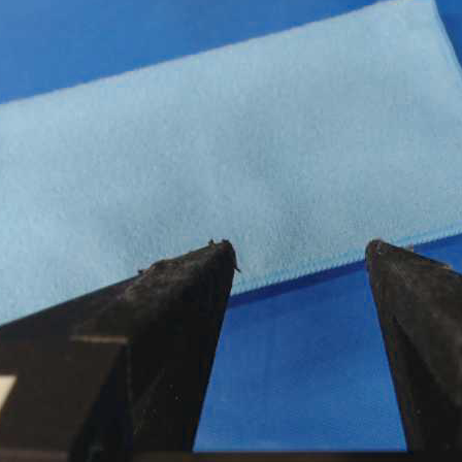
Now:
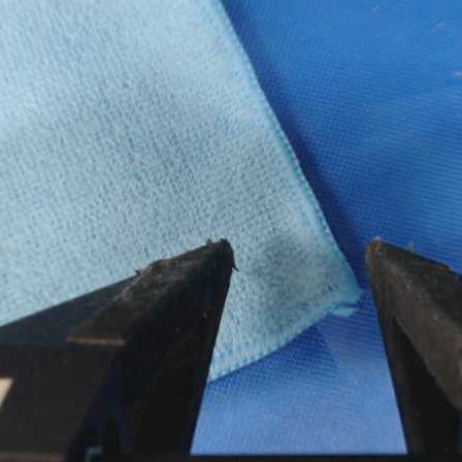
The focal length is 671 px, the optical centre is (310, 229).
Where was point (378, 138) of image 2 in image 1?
out of view
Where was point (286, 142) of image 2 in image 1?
out of view
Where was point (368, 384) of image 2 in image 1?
out of view
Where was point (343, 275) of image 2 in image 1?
out of view
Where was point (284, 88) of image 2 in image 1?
out of view
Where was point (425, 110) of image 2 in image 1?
out of view
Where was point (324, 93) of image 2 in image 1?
out of view
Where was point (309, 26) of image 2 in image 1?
out of view
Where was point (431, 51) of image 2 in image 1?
out of view
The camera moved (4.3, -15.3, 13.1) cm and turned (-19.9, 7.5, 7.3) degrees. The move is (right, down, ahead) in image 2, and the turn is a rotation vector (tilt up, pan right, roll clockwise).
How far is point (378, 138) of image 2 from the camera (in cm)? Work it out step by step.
Match in image 1: out of view, so can't triangulate
Depth by eye ≈ 19.4 cm
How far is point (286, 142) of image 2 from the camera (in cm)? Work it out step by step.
Match in image 1: out of view, so can't triangulate
Depth by eye ≈ 18.9 cm
